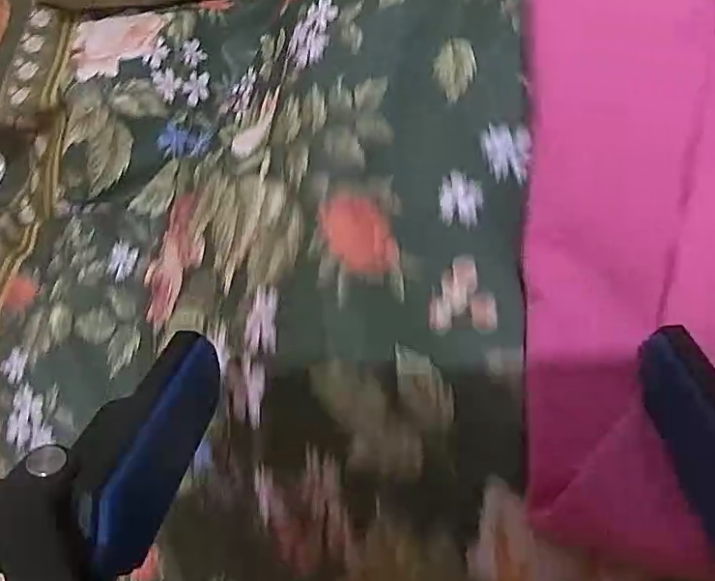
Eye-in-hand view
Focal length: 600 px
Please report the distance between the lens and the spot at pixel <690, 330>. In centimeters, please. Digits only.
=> 10.8
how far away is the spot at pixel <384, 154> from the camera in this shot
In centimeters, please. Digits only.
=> 14.8
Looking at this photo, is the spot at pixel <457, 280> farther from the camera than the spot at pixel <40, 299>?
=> nope
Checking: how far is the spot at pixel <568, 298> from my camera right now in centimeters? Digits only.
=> 12.3
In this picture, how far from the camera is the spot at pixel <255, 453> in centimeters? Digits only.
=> 14.1
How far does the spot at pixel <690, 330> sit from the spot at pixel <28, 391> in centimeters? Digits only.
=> 23.5
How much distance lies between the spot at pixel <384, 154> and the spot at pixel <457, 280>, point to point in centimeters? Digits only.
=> 3.9
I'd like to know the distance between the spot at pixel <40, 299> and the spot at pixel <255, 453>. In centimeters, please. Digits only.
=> 15.1
